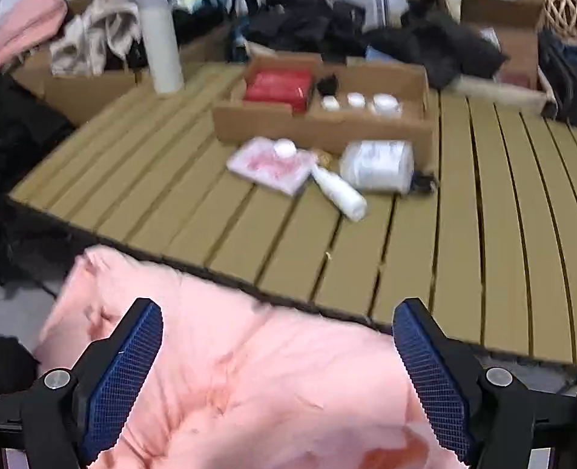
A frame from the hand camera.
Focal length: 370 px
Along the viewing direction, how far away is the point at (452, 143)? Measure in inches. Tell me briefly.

About 21.1 inches.

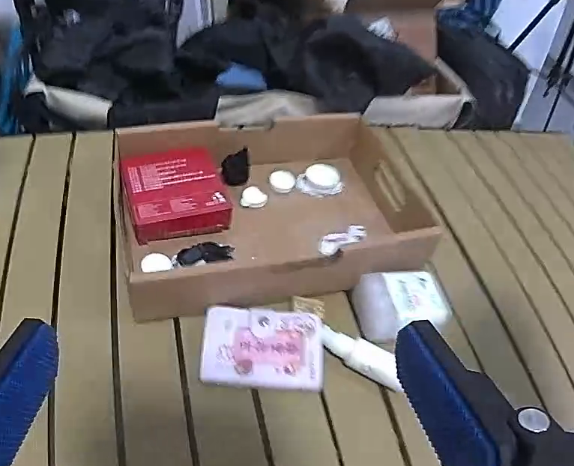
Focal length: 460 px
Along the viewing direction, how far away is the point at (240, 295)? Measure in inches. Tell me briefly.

About 16.4 inches.

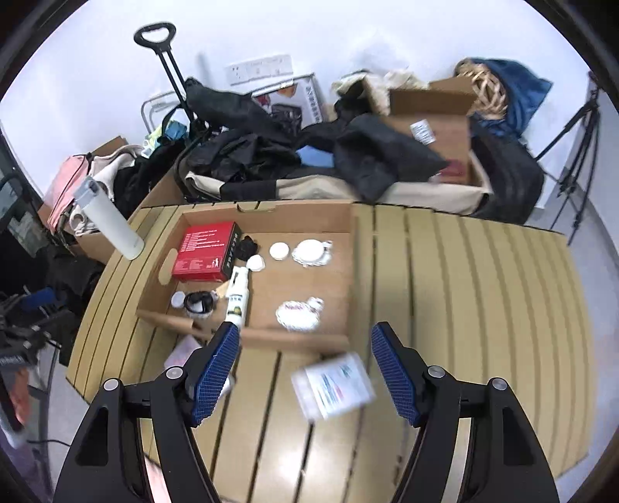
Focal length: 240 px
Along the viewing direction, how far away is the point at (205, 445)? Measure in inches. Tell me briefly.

About 9.1 inches.

